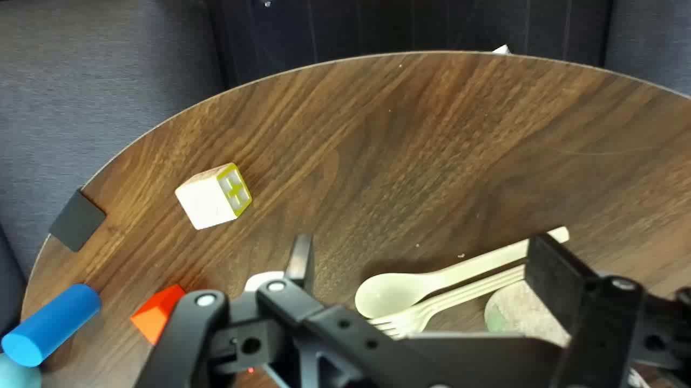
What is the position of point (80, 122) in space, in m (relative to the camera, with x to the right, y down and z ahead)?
(-0.643, -0.179, 0.952)

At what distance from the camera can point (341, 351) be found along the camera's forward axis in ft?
0.27

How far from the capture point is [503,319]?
25.8 cm

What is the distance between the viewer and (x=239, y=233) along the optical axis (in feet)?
0.95

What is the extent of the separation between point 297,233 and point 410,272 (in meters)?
0.09

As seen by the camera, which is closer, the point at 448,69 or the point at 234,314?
the point at 234,314

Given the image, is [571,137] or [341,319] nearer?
[341,319]

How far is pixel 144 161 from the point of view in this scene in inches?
10.93

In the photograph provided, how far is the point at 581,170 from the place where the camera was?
0.24 m

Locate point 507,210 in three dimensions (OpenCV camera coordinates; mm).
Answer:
(101, 9, 252)

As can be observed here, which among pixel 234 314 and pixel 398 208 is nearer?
pixel 234 314

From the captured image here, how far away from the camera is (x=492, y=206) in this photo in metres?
0.25

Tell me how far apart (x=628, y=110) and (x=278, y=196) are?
8.46 inches

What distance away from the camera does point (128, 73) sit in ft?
2.96

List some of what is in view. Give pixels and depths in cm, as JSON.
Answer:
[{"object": "cup", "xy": [523, 312], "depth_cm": 24.9}, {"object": "spoon", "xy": [390, 295], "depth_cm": 27.6}]

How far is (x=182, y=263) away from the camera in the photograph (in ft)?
1.02

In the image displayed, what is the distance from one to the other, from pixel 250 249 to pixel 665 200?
0.888ft

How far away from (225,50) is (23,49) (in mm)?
503
